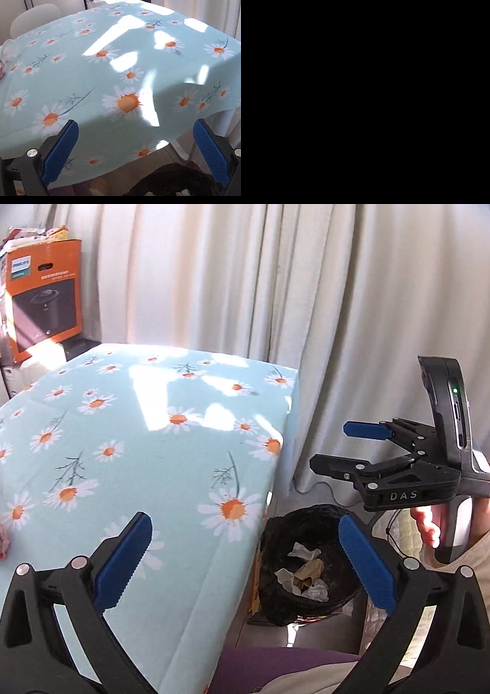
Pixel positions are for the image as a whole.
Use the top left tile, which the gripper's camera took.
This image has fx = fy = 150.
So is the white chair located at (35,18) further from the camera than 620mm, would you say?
yes
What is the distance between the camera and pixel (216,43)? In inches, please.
Its depth is about 9.9in.
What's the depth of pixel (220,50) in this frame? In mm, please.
232mm from the camera.
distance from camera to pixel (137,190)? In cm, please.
Looks like 35.3cm.
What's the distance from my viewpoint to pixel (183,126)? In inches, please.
The depth is 11.5in.
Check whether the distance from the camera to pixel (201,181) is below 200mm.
no
